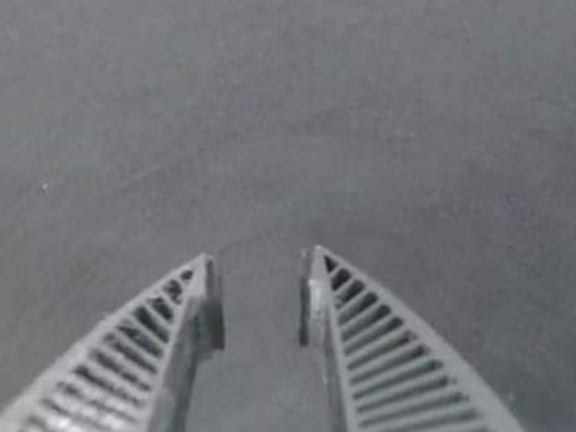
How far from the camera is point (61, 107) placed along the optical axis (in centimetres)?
25.6

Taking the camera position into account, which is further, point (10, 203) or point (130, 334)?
point (10, 203)

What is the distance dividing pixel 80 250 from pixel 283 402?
9.0 centimetres

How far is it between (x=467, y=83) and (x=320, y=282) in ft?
0.45

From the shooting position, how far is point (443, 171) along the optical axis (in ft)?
0.72

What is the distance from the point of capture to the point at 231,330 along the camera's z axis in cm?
20.5

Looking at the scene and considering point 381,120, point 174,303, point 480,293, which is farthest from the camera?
point 381,120

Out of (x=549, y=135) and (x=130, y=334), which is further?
(x=549, y=135)

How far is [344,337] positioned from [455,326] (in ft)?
0.31

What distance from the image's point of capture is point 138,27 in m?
0.27

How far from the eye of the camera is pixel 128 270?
0.721 feet

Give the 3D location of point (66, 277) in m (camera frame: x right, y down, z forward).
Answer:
(-0.077, 0.021, 0.222)

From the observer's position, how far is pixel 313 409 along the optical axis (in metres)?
0.19

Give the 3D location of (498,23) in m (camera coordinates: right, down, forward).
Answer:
(0.078, -0.072, 0.241)

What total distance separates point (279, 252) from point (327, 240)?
16mm

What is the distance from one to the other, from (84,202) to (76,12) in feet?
0.32

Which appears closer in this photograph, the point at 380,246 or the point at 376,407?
the point at 376,407

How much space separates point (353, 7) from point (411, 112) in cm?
5.6

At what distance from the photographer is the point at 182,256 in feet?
0.72

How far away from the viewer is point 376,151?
22.6 cm

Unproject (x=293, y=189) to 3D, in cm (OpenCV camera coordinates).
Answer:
(0.2, -0.9, 22.4)

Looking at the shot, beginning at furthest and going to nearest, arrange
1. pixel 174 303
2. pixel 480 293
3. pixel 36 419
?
pixel 480 293 → pixel 174 303 → pixel 36 419

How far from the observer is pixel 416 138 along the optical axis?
8.86 inches
